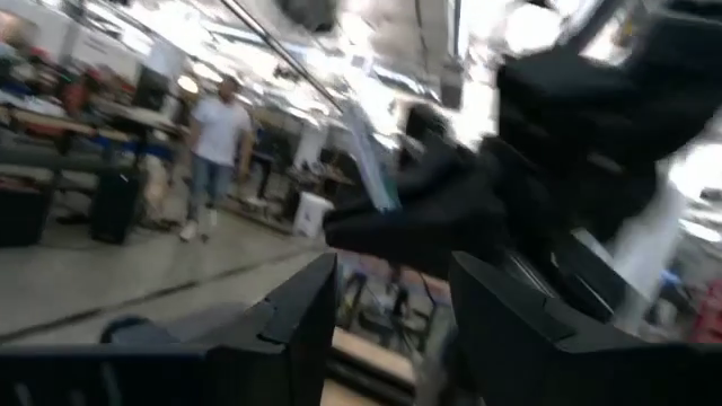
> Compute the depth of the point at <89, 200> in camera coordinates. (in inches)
It's 131.9 in away.
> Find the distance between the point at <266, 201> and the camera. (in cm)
Somewhere near 535.3 cm.
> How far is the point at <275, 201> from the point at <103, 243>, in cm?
Roughly 258.7 cm.
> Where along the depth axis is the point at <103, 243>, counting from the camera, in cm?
Looks like 293.3 cm.
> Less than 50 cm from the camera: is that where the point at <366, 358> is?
No
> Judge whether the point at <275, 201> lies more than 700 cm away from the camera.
No
